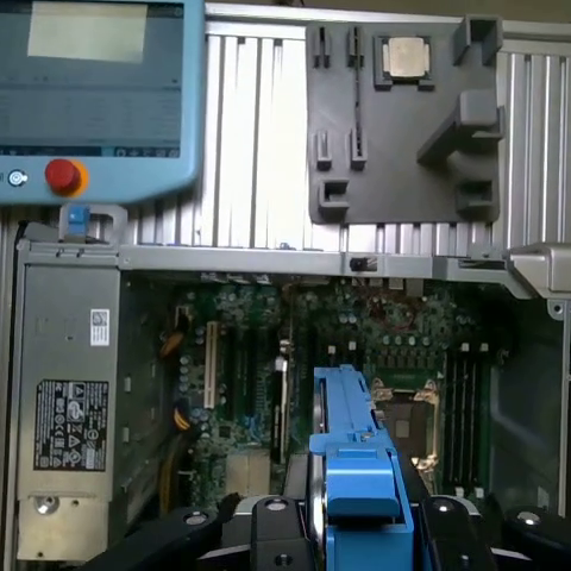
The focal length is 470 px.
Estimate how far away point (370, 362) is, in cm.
48.5
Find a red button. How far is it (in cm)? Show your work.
Position in the image: (61, 173)
Edges: (63, 159), (63, 194)
Size in pixels = 194 - 159 = 35 px
True size: about 3.2 cm
Distance from the camera = focal length * true size / size in pixels = 470 * 3.2 / 35 = 43.0 cm
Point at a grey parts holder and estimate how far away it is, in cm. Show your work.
Position in the image: (407, 119)
Edges: (404, 24), (407, 222)
Size in pixels = sqrt((407 - 404)^2 + (222 - 24)^2) = 198 px
True size: about 21.7 cm
Distance from the camera = focal length * true size / size in pixels = 470 * 21.7 / 198 = 51.5 cm
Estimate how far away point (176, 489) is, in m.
0.405
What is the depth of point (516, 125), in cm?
51.5
